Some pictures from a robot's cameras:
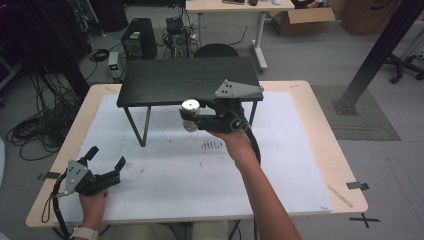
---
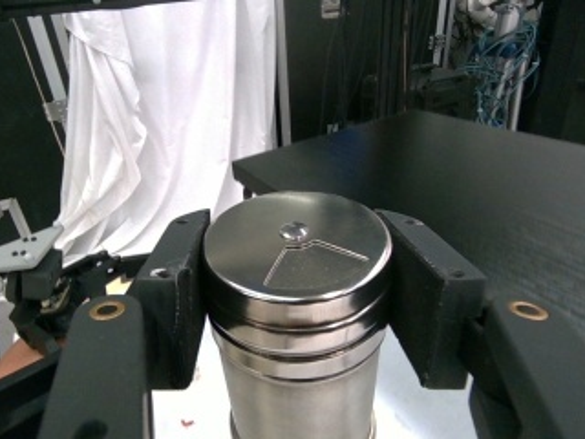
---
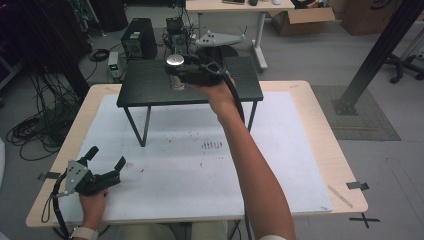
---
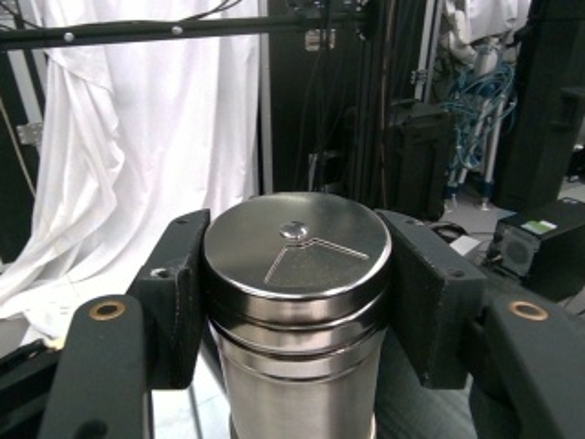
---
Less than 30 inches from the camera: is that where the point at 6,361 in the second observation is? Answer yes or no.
Yes.
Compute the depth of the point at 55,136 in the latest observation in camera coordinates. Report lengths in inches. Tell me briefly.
I'd estimate 56.0 inches.
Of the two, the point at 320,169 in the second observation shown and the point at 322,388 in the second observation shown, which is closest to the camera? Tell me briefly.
Looks like the point at 322,388 in the second observation shown.
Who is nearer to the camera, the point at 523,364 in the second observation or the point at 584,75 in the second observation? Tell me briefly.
The closer one is the point at 523,364 in the second observation.
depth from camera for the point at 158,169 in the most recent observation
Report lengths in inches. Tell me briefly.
Around 67.1 inches.
